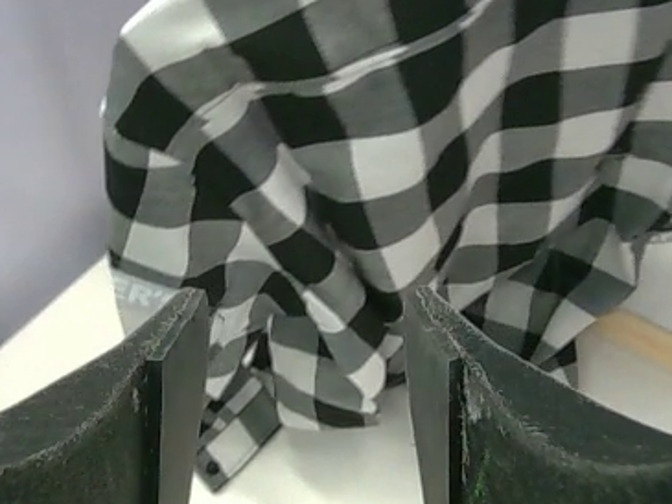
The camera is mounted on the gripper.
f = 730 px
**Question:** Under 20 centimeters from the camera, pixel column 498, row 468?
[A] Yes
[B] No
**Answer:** [A]

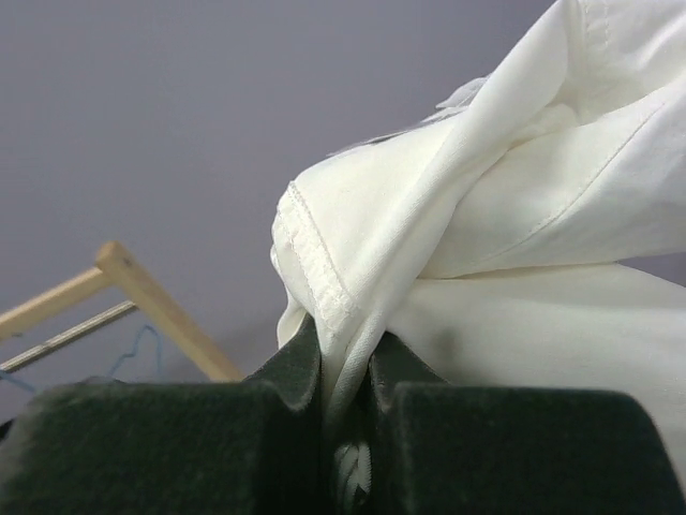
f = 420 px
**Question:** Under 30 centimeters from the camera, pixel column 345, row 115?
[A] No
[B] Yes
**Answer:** [A]

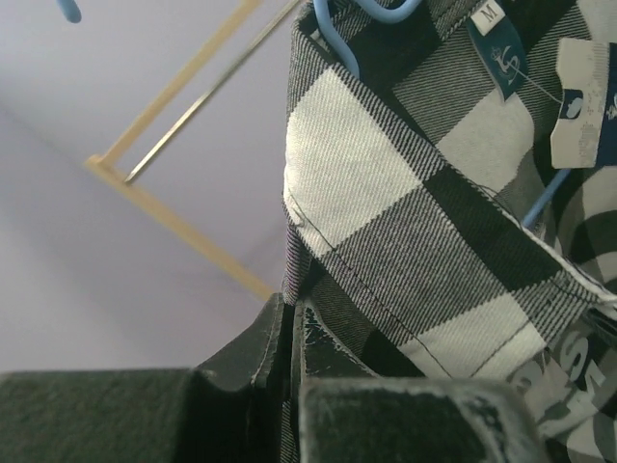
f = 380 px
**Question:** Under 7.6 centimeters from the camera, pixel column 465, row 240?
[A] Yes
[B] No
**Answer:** [B]

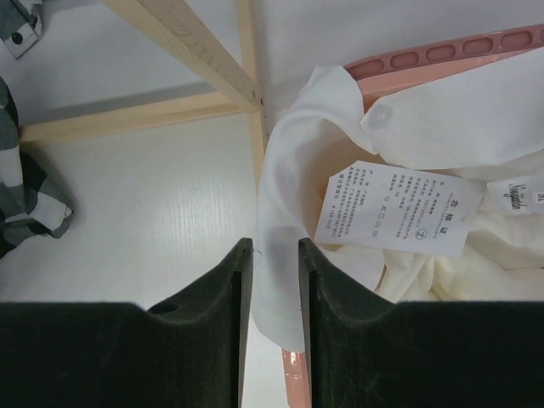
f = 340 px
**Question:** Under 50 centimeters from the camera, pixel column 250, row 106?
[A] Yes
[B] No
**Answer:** [A]

